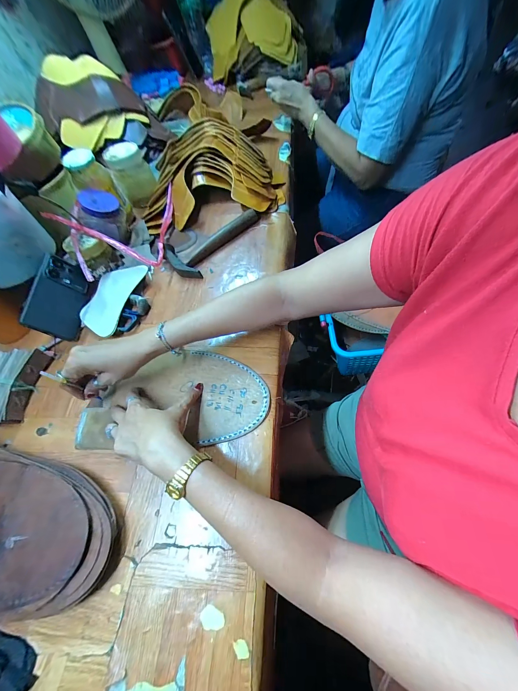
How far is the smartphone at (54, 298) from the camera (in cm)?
47.5
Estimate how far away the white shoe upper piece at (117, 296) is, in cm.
49.5
